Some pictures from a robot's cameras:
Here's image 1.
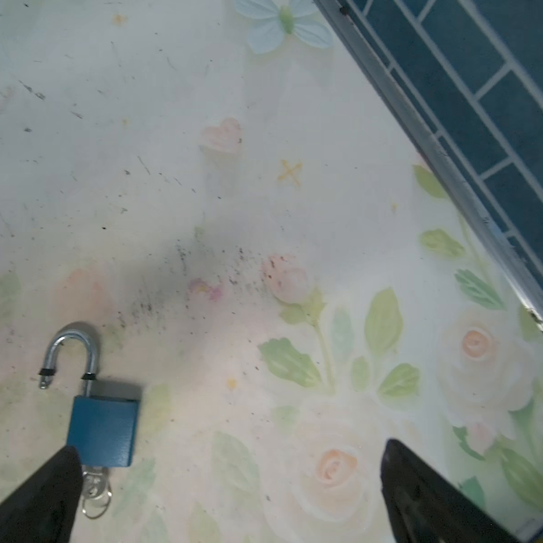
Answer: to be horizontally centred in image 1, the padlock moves right.
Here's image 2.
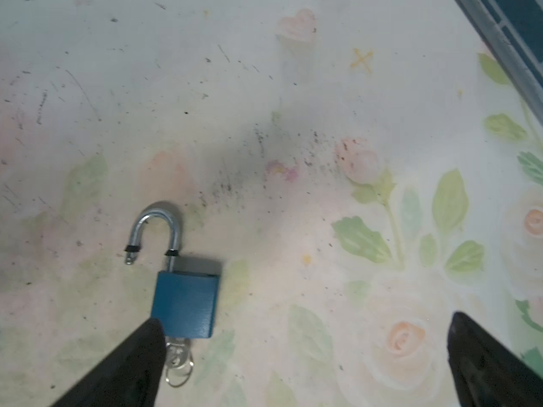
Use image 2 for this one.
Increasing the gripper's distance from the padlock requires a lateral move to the right.
